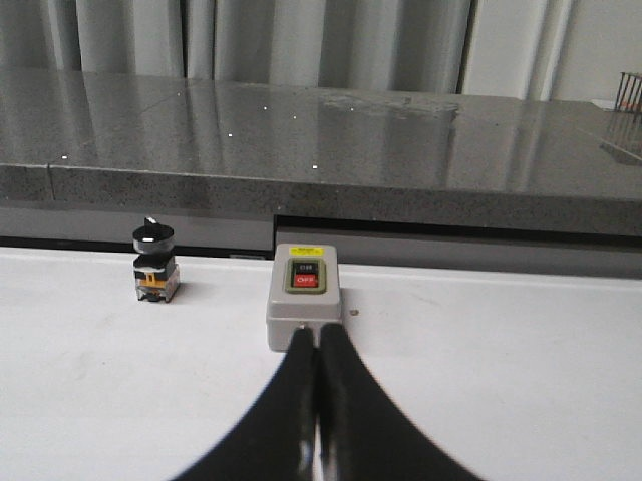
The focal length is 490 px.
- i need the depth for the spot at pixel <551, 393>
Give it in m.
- approx. 0.367 m
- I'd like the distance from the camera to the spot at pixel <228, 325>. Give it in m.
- approx. 0.425 m
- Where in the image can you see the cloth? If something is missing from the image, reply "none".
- none
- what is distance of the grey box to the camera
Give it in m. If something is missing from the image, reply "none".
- approx. 0.375 m
